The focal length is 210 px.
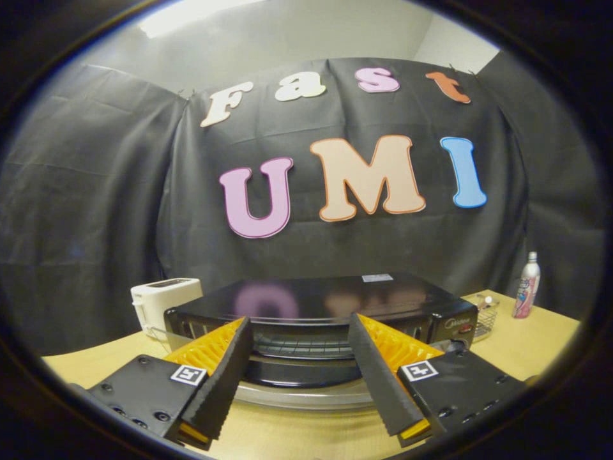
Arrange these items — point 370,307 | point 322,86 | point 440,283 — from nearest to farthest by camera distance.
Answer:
1. point 370,307
2. point 440,283
3. point 322,86

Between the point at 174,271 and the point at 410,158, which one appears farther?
the point at 174,271

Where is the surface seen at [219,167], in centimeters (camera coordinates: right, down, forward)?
(-34.9, -29.3, 76.5)

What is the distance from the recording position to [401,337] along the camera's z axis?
0.323 ft

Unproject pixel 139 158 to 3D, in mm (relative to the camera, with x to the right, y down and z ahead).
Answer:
(-771, -392, 682)

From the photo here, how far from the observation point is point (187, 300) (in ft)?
1.548

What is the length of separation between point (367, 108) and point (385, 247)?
60.2 cm

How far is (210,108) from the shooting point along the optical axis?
0.849m

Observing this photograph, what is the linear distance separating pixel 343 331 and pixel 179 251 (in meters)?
0.819

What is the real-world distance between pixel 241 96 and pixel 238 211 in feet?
2.313

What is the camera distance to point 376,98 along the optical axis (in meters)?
0.653

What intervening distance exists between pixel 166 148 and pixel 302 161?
2.412 ft

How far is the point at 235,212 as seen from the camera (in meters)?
0.728

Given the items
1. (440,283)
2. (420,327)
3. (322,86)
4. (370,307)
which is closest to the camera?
(420,327)

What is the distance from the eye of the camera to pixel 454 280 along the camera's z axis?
57.1 centimetres

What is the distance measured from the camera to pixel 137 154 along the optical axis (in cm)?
67.1

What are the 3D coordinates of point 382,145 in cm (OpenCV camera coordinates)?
(25.9, -33.6, 63.2)

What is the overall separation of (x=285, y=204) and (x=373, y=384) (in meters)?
0.655

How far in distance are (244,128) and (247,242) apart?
55.3cm

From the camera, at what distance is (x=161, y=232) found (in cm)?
75.9

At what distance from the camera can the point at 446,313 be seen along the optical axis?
5.61 inches

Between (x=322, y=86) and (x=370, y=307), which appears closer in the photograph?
(x=370, y=307)
